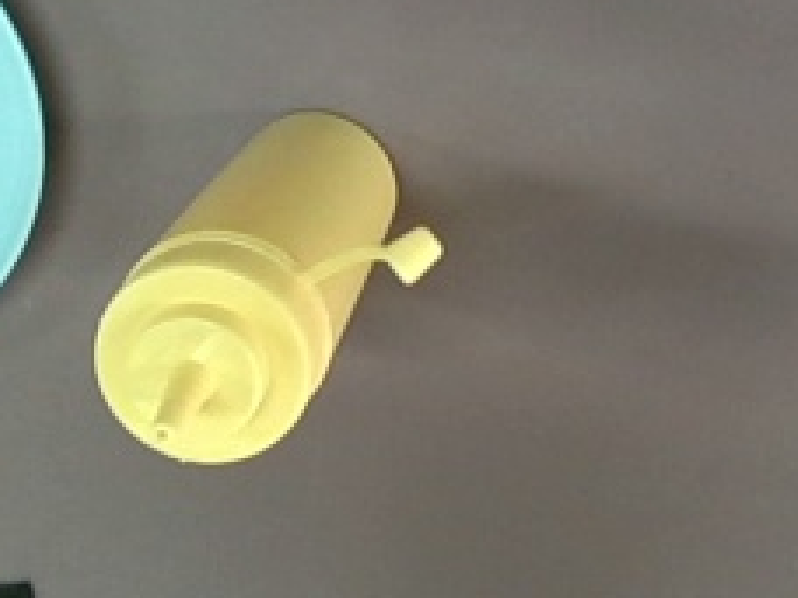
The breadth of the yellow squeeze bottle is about 60 millimeters.
